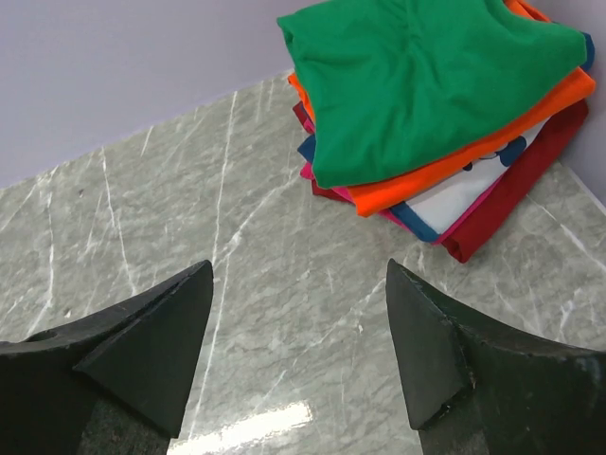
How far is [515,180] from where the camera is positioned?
350 mm

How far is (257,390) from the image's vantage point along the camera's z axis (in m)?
0.357

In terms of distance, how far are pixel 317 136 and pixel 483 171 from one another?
0.491 ft

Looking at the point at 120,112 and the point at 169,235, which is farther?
the point at 120,112

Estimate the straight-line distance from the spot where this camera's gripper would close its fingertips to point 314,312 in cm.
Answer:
24.2

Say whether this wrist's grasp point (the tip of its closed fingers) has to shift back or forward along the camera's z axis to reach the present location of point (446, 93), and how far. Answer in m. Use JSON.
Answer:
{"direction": "forward", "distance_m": 0.124}

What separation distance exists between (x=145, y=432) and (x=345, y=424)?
272 mm

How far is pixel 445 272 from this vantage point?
36.8cm

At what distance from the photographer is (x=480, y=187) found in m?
0.328

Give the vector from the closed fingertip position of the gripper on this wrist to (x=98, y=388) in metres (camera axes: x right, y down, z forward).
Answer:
(-0.036, 0.013, -0.078)

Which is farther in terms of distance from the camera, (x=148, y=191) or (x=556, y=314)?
(x=148, y=191)

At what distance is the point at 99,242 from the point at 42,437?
0.510 meters

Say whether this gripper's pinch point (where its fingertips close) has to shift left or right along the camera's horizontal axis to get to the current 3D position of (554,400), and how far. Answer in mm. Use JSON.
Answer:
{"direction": "right", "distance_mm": 39}

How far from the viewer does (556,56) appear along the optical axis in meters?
0.248

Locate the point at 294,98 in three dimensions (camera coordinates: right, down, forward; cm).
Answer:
(-2.4, -18.9, 55.2)

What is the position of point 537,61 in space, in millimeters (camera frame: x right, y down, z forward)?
(154, -111, 249)

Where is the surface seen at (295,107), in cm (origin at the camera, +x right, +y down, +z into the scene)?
(-2.0, -16.2, 51.2)

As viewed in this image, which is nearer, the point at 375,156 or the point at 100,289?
the point at 375,156

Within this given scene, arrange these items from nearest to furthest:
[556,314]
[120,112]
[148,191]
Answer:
[556,314], [148,191], [120,112]

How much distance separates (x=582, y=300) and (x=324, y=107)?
0.946 ft

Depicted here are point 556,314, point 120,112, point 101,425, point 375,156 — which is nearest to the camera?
point 101,425

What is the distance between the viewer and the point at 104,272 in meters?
0.478

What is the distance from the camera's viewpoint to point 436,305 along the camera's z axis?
0.097m

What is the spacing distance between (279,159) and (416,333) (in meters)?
0.417

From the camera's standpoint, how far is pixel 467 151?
300 mm

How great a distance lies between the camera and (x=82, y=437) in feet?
0.230

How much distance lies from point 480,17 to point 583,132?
0.716ft
